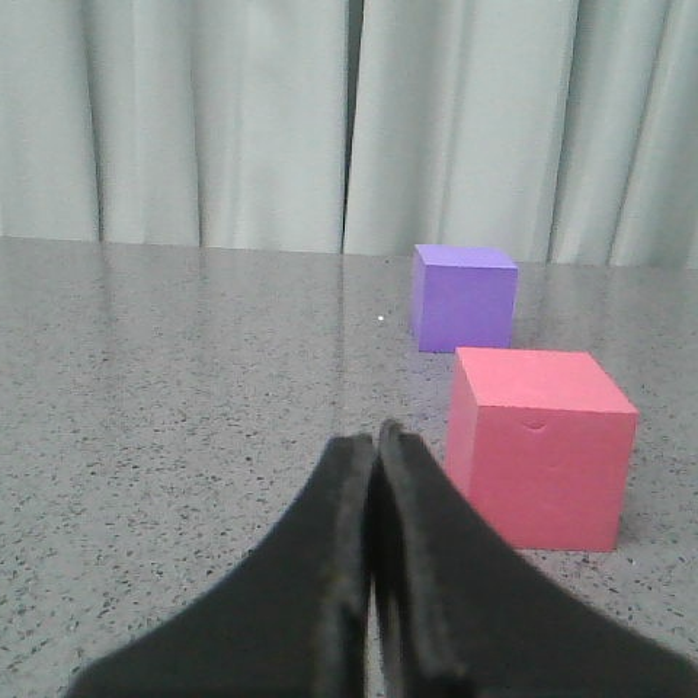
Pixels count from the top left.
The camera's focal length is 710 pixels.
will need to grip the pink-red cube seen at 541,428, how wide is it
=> approx. 7.7 cm
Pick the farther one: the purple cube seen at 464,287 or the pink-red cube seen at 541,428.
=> the purple cube
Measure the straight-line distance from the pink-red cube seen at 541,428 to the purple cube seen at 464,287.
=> approx. 20.9 cm
